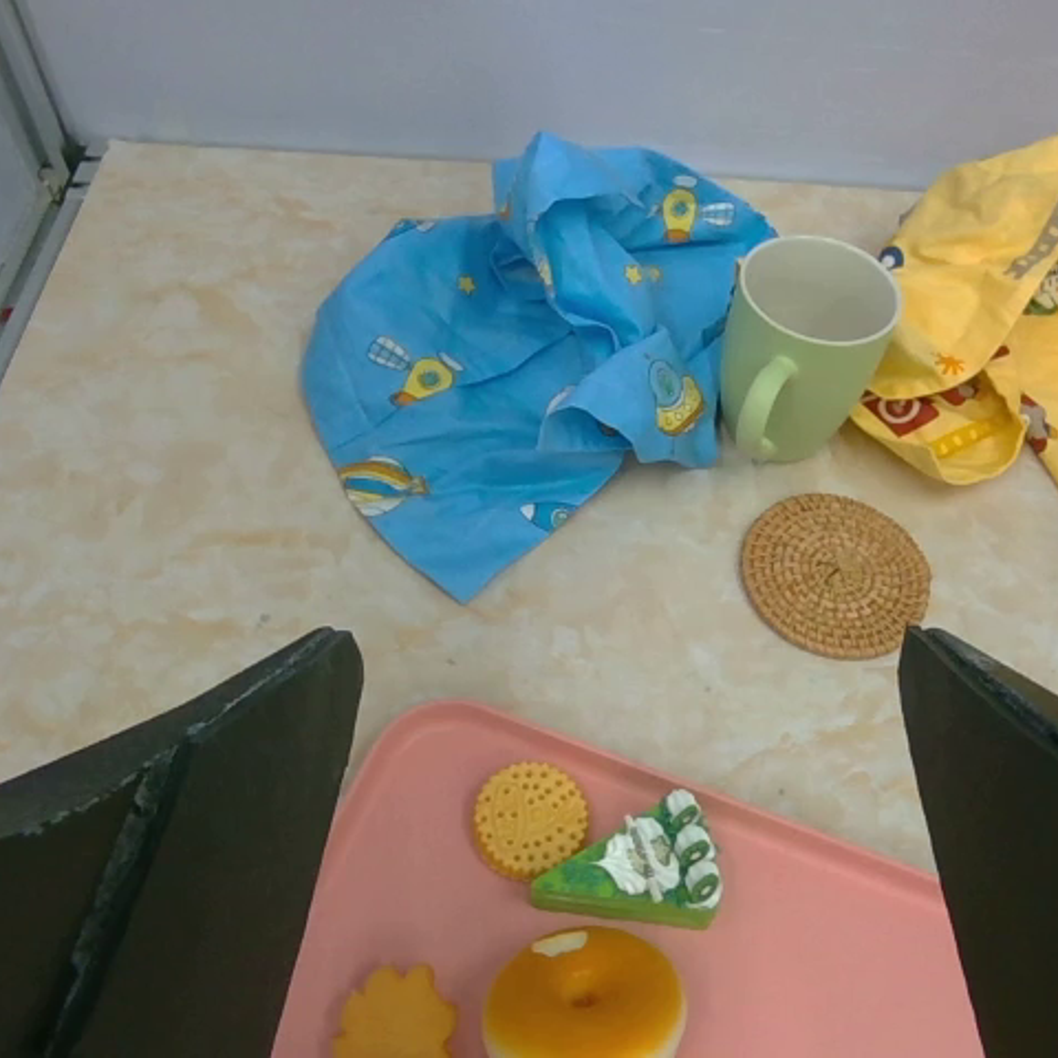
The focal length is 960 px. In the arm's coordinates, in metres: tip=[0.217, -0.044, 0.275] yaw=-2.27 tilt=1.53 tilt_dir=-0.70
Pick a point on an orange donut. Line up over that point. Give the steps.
Orange donut: at (587, 1001)
Going straight down, the gripper lands at: (558, 982)
Gap right in the picture ≈ 0.010 m
Gap up in the picture ≈ -0.006 m
Picture right, in the arm's axes = (cos(yaw), sin(yaw)) = (cos(-2.27), sin(-2.27)) = (-0.644, -0.765)
Picture up, in the arm's axes = (-sin(yaw), cos(yaw)) = (0.765, -0.644)
Move = gap right · picture right + gap up · picture up = 0.010 · (-0.644, -0.765) + (-0.006) · (0.765, -0.644) = (-0.011, -0.004) m
New position = tip + move = (0.217, -0.044) + (-0.011, -0.004) = (0.206, -0.048) m
Distance to move = √((-0.011)² + (-0.004)²) = 0.012 m
Lined up before moving (within 0.02 m)? 0.012 < 0.02, so yes
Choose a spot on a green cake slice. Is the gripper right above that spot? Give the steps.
Green cake slice: at (646, 876)
Going straight down, the gripper lands at: (558, 982)
Gap right in the picture ≈ 0.030 m
Gap up in the picture ≈ 0.037 m
Picture right, in the arm's axes = (cos(yaw), sin(yaw)) = (cos(-2.27), sin(-2.27)) = (-0.644, -0.765)
Picture up, in the arm's axes = (-sin(yaw), cos(yaw)) = (0.765, -0.644)
Move = gap right · picture right + gap up · picture up = 0.030 · (-0.644, -0.765) + 0.037 · (0.765, -0.644) = (0.009, -0.047) m
New position = tip + move = (0.217, -0.044) + (0.009, -0.047) = (0.226, -0.091) m
Distance to move = √(0.009² + (-0.047)²) = 0.048 m
Lined up (within 0.02 m)? 0.048 ≥ 0.02, so no
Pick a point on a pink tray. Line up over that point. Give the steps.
Pink tray: at (821, 968)
Going straight down, the gripper lands at: (558, 982)
Gap right in the picture ≈ 0.105 m
Gap up in the picture ≈ 0.015 m
Picture right, in the arm's axes = (cos(yaw), sin(yaw)) = (cos(-2.27), sin(-2.27)) = (-0.644, -0.765)
Picture up, in the arm's axes = (-sin(yaw), cos(yaw)) = (0.765, -0.644)
Move = gap right · picture right + gap up · picture up = 0.105 · (-0.644, -0.765) + 0.015 · (0.765, -0.644) = (-0.056, -0.090) m
New position = tip + move = (0.217, -0.044) + (-0.056, -0.090) = (0.161, -0.134) m
Distance to move = √((-0.056)² + (-0.090)²) = 0.106 m
Lined up before moving (within 0.02 m)? 0.106 ≥ 0.02, so no
